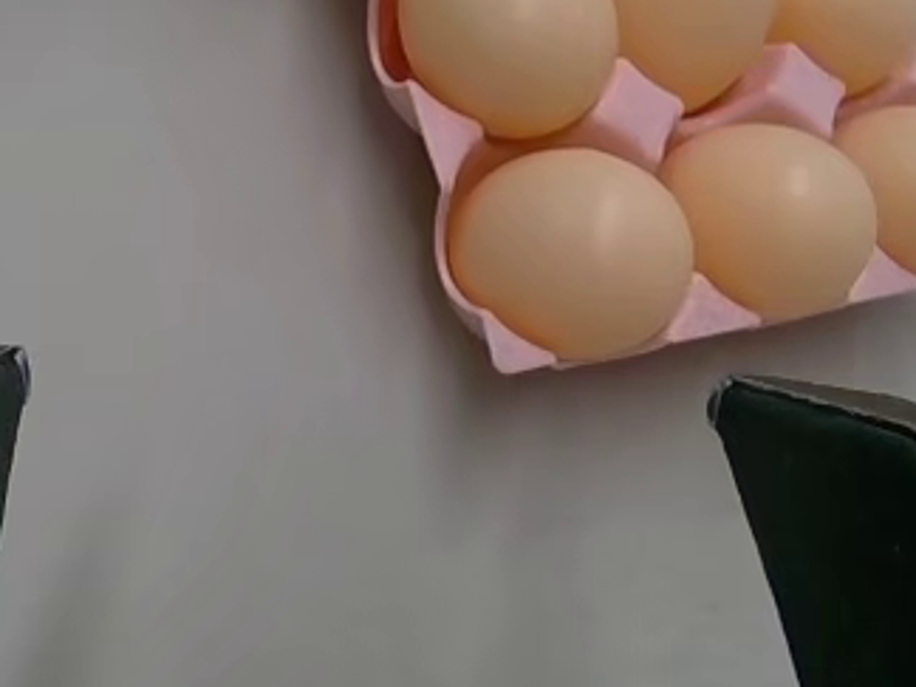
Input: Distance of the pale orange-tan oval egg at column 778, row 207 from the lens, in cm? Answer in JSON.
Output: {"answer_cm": 21.3}
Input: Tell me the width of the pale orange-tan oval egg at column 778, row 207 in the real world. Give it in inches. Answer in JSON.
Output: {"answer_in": 1.5}
